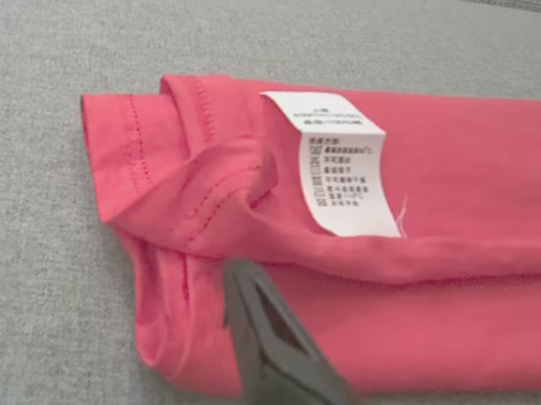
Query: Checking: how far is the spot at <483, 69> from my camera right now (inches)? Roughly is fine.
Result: Approximately 12 in
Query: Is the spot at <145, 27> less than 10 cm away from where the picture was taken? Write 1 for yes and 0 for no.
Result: 0
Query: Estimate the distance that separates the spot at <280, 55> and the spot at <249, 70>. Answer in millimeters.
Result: Approximately 24 mm
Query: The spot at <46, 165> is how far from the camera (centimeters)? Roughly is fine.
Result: Approximately 17 cm
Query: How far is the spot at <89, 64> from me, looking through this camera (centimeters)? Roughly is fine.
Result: Approximately 23 cm
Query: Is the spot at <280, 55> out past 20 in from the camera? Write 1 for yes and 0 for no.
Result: 0
